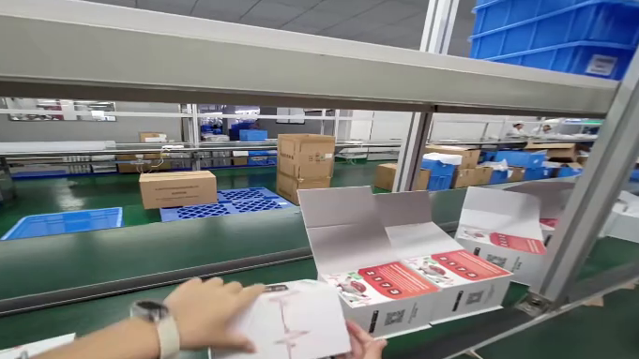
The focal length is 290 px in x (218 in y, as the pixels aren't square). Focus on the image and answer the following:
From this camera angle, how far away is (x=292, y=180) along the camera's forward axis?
9.622ft

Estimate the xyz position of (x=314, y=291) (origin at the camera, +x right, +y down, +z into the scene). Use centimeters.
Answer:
(-0.7, 18.9, 37.0)

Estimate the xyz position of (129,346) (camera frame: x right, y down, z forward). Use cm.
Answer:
(-15.0, 17.6, 20.6)

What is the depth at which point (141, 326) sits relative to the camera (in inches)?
8.67

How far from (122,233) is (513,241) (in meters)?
1.028

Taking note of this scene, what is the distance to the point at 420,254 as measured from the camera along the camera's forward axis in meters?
0.611

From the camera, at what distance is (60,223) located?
1200 millimetres

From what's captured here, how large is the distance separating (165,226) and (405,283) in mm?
747

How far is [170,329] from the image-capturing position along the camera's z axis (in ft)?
0.744

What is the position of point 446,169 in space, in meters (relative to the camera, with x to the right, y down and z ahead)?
(1.611, -0.166, 4.085)

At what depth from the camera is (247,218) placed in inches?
38.52

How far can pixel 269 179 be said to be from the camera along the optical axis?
4.103 meters

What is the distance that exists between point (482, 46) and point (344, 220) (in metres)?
0.460

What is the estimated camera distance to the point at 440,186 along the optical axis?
13.376 ft

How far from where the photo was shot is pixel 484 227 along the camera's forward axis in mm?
789
